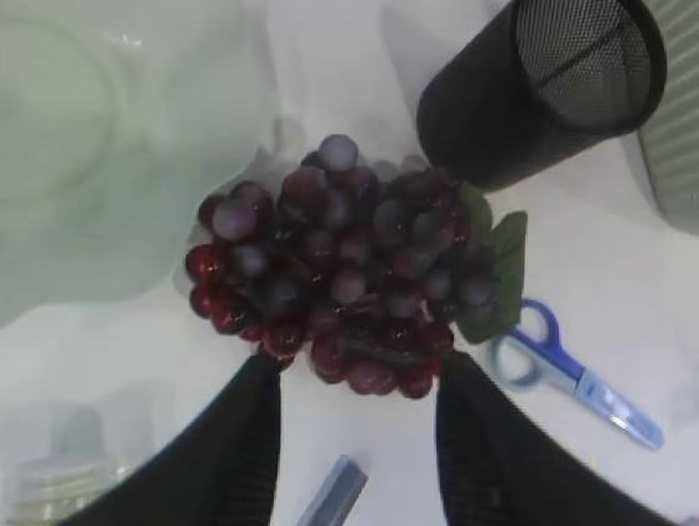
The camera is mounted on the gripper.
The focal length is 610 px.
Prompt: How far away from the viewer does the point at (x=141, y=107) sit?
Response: Depth: 308 mm.

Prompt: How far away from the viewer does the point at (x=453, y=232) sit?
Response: Depth: 267 mm.

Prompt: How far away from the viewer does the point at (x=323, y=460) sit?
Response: Depth: 314 mm.

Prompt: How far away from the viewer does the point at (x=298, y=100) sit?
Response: Depth: 345 mm.

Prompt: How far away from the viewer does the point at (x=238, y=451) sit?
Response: Depth: 86 mm.

